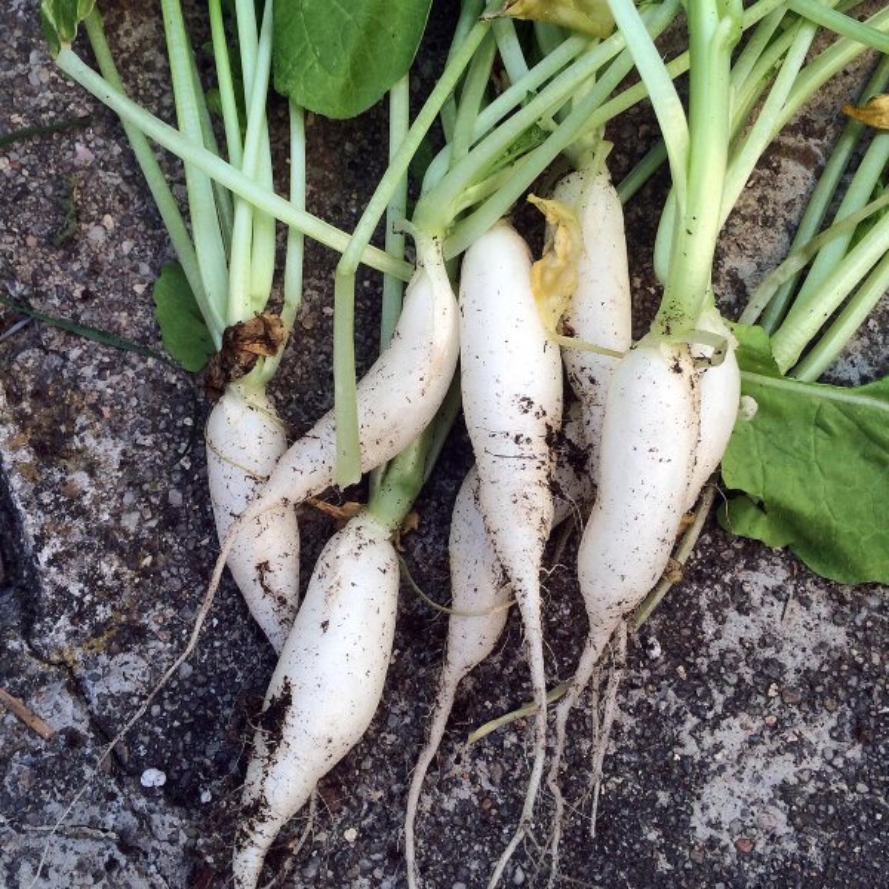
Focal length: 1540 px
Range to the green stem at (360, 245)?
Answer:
Roughly 39.4 cm
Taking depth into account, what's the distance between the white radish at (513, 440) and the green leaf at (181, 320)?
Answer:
Roughly 11.0 cm
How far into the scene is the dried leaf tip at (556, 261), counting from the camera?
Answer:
Roughly 40.9 cm
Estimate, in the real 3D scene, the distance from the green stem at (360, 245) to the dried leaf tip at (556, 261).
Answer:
Roughly 5.4 cm
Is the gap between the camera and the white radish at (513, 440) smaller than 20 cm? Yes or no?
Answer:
No
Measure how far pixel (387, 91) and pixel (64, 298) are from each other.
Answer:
Roughly 11.4 cm
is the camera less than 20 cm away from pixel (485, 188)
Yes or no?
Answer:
No
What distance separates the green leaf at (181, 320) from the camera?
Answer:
Roughly 45.0 cm
